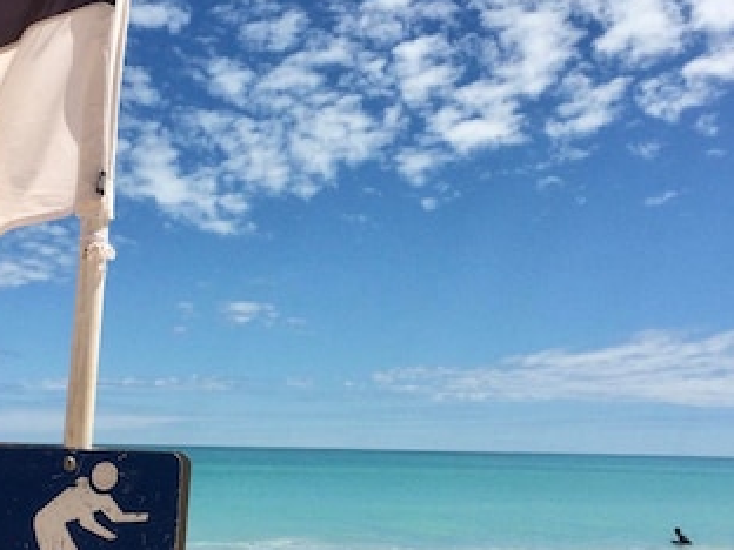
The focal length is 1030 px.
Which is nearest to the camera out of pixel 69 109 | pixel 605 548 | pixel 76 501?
pixel 76 501

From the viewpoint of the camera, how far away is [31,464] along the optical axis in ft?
8.26

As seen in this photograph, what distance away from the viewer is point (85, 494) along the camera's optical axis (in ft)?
8.17

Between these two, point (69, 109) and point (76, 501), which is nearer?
point (76, 501)

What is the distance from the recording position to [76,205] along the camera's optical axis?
3.20m

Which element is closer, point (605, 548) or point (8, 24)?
point (8, 24)

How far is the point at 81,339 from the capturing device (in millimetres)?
2823

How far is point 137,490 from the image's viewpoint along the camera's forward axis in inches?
98.2

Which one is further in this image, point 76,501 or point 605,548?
point 605,548

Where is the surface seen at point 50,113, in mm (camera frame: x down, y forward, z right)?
(-525, 3320, -1032)

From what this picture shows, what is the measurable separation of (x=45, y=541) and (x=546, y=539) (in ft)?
111

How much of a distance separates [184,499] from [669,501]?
212 feet

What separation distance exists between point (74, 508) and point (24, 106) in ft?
4.82

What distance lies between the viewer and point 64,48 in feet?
10.9

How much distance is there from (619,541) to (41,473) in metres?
34.0

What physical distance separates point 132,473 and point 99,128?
3.92ft

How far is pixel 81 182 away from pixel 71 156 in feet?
0.40

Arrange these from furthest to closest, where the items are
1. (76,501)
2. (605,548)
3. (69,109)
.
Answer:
(605,548) → (69,109) → (76,501)

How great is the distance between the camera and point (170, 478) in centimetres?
250

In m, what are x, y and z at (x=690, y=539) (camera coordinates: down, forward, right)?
(9.01, 35.84, 10.99)

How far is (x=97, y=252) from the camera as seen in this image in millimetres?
2980

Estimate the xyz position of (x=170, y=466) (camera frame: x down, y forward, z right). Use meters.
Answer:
(0.47, 2.51, -0.48)

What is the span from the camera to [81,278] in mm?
2916
